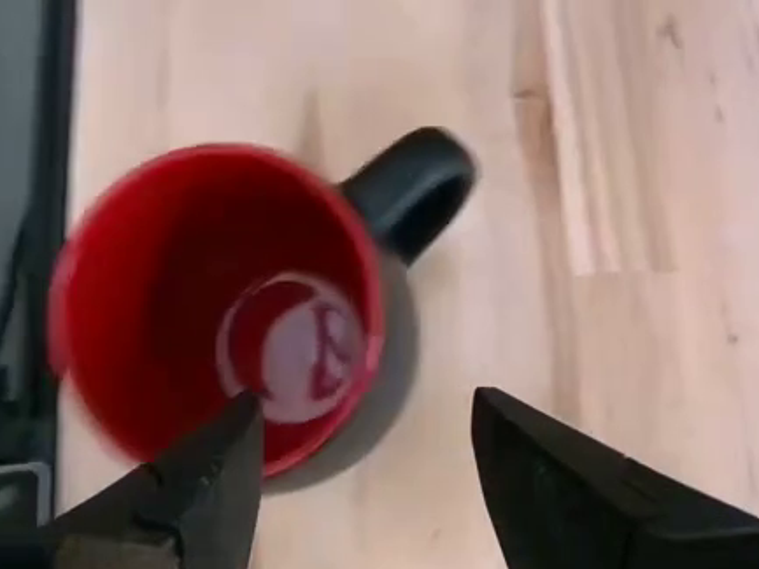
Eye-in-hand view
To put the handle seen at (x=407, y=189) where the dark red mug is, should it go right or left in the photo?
Left
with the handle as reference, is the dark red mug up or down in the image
Down
